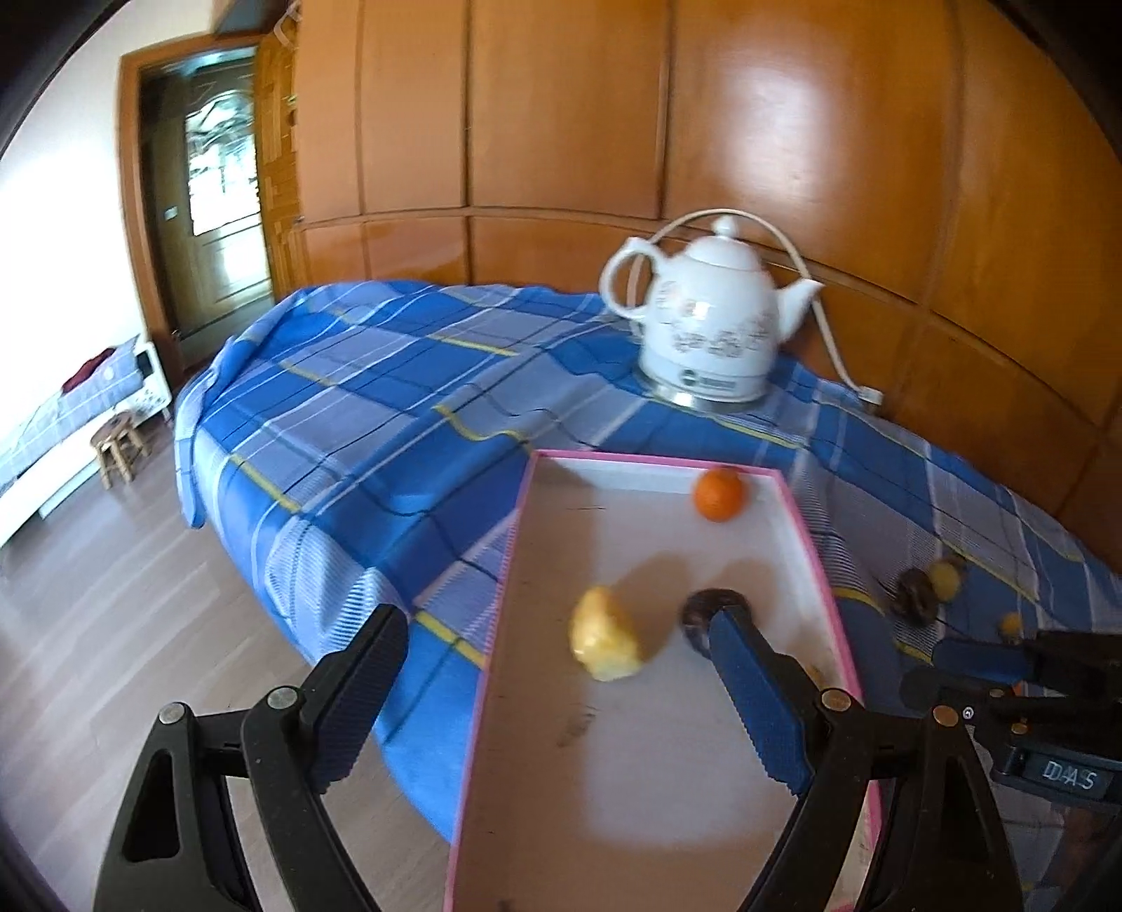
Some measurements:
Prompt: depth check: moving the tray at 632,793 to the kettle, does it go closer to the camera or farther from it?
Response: farther

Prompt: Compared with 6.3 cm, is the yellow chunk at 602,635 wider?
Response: no

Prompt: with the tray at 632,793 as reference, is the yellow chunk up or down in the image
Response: up

